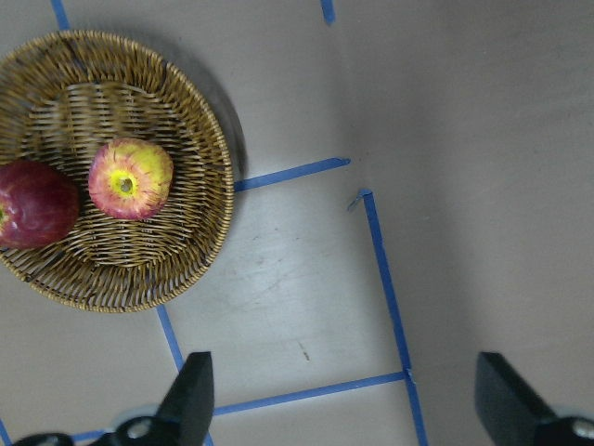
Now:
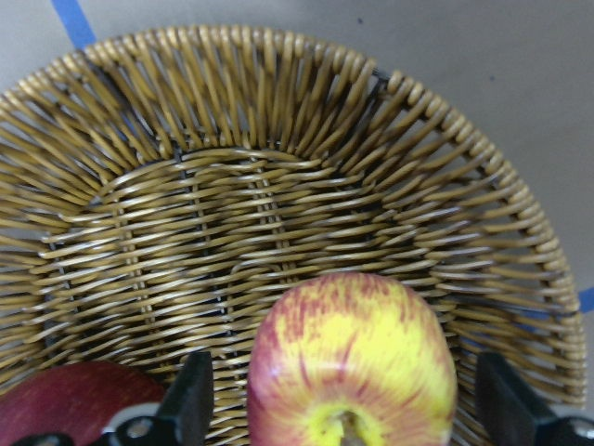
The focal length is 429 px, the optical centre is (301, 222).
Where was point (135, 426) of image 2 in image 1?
on the gripper
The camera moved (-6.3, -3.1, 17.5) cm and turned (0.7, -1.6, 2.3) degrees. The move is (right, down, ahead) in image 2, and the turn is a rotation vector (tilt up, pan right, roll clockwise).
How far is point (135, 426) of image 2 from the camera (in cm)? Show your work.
In image 1: it moves with the camera, so can't triangulate
Depth by eye ≈ 10.2 cm
